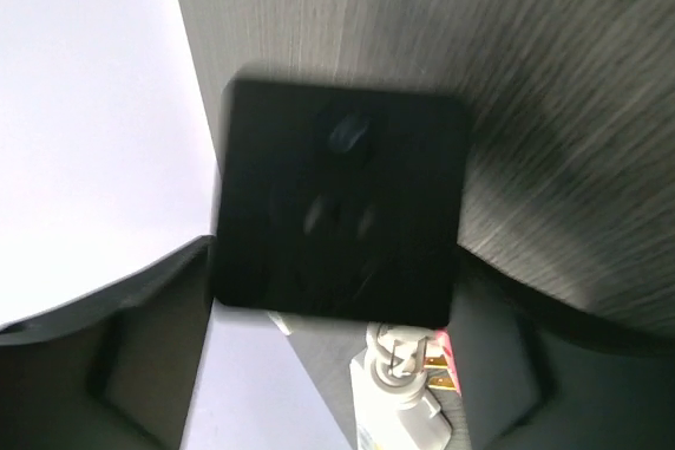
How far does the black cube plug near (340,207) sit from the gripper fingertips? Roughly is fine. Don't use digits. four centimetres
